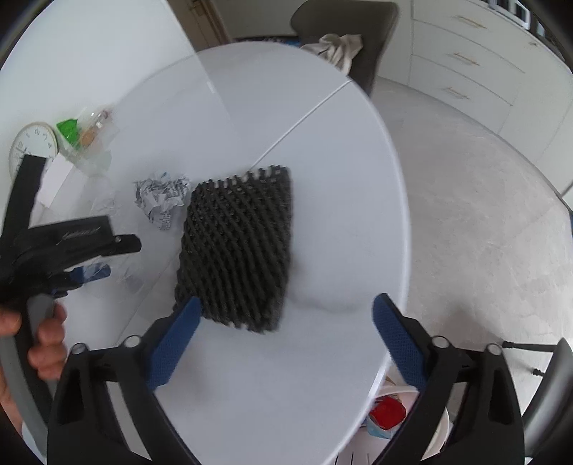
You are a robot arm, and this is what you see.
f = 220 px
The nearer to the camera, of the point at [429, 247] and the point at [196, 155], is the point at [196, 155].
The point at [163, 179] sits 17.9 cm from the camera.
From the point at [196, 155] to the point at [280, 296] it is 20.5 cm.
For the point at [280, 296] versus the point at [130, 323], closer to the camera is the point at [280, 296].
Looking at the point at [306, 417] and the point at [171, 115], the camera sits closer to the point at [306, 417].
